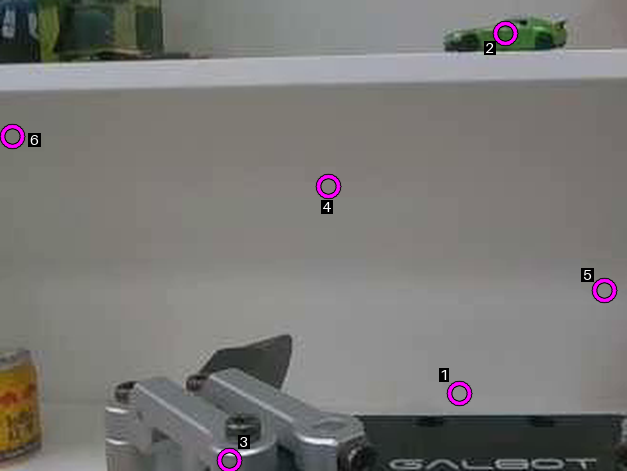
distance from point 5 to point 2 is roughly 331 millimeters
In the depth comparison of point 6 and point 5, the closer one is point 5.
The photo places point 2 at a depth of 474 millimeters.
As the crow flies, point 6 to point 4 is 336 millimeters.
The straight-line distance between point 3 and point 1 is 638 millimeters.
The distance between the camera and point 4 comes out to 750 millimeters.
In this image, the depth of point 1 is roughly 756 millimeters.
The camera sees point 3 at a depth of 149 millimeters.
